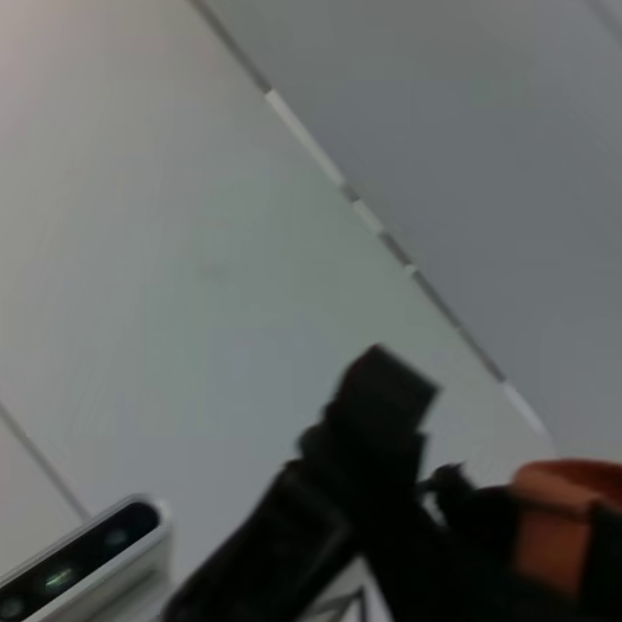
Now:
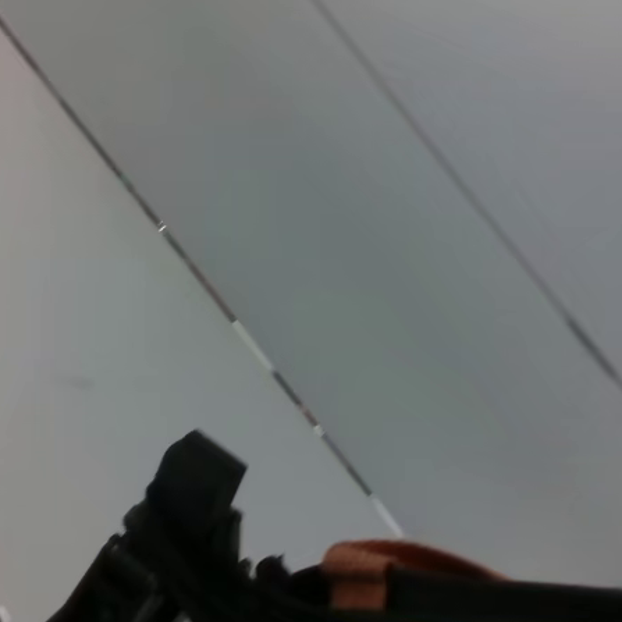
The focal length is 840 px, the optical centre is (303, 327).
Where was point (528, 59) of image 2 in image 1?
out of view
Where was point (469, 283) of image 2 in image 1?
out of view
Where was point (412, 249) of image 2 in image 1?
[568, 125]
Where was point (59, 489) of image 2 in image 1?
[193, 379]
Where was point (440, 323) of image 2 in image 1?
[596, 207]
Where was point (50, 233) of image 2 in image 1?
[175, 119]
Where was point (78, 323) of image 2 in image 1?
[206, 213]
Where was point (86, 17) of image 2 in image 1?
out of view
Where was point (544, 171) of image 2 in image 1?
out of view
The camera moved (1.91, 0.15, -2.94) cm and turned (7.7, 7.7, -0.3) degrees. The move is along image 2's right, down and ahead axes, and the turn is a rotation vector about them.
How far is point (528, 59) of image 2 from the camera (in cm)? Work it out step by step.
Same point in image 1: out of view, so can't triangulate
Depth ≈ 50.2 cm
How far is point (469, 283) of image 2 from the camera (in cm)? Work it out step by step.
Same point in image 1: out of view, so can't triangulate
Depth ≈ 63.3 cm
